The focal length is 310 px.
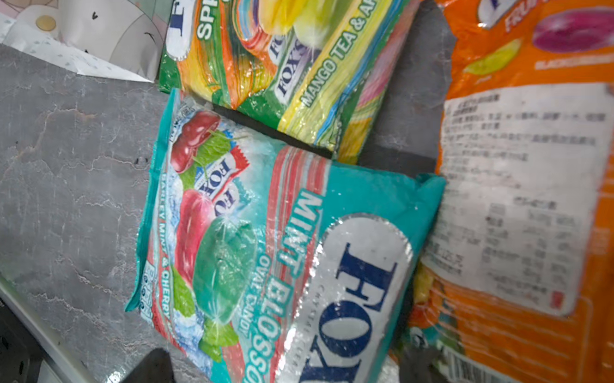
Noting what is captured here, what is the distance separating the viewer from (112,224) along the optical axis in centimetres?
22.6

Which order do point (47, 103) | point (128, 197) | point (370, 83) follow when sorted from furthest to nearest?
1. point (47, 103)
2. point (128, 197)
3. point (370, 83)

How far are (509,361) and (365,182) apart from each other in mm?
64

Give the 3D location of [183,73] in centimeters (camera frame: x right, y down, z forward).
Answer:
(-7.3, -6.5, 17.7)

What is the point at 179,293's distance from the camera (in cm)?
13.7

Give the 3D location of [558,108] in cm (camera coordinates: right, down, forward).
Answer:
(6.7, -2.1, 9.0)

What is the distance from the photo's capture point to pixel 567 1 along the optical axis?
0.300 feet

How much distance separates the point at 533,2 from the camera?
9.8 centimetres

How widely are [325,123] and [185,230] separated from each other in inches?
2.93

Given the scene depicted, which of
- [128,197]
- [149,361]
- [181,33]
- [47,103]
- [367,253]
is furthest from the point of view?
[47,103]

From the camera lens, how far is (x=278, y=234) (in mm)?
112

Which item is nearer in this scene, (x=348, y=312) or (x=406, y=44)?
(x=348, y=312)

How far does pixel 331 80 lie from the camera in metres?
0.13

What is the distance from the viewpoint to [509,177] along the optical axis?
9.8 cm

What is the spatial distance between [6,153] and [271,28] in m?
0.35

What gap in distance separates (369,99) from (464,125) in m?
0.04

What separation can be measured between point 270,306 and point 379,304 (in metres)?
0.04

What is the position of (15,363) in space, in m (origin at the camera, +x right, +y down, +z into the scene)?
(-0.252, 0.139, 0.251)

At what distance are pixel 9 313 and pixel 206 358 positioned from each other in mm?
274

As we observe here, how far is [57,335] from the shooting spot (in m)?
0.25

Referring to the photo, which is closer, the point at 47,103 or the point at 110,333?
the point at 110,333

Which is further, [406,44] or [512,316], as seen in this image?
[406,44]

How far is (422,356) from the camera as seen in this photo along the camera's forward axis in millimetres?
91
